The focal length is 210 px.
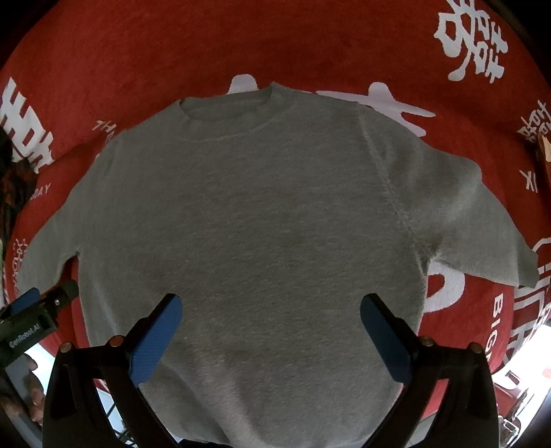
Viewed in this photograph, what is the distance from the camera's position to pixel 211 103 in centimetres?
23.6

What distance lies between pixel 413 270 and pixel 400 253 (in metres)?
0.02

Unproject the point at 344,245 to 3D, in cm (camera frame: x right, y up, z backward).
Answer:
(6.6, -0.9, -18.1)

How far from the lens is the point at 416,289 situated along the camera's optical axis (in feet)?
0.53

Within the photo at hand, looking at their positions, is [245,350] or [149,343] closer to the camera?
[149,343]

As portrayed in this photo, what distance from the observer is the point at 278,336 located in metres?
0.17

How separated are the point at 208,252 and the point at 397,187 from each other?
0.650 ft

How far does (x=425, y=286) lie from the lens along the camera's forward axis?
15.8 cm

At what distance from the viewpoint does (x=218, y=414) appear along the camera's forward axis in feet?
0.51

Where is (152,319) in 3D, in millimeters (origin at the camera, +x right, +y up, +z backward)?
(-52, -38, -79)

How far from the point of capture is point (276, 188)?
0.653 feet

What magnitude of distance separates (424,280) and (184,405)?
10.88 inches

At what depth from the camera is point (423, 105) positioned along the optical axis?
0.21 m

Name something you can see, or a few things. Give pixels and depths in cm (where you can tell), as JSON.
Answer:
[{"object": "red blanket", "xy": [138, 51]}, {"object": "collar", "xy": [227, 106], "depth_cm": 23.0}]

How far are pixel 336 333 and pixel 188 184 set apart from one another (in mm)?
205

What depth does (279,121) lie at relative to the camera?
8.45 inches

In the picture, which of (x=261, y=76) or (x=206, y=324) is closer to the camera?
(x=206, y=324)
